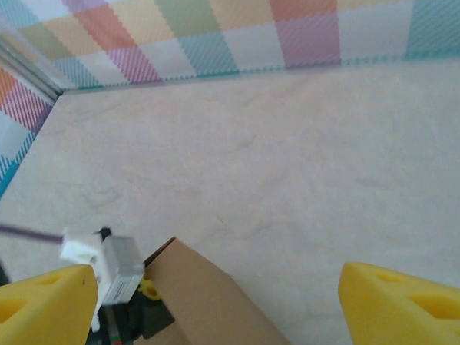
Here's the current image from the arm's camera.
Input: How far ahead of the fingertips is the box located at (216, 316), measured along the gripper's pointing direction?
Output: Estimated 3.2 in.
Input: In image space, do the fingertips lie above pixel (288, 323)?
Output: Yes.
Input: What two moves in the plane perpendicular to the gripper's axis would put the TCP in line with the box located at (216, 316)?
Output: Shift 0.1 in right and 4.9 in down.
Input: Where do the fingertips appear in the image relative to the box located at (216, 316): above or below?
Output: The fingertips appear above the box located at (216, 316) in the image.
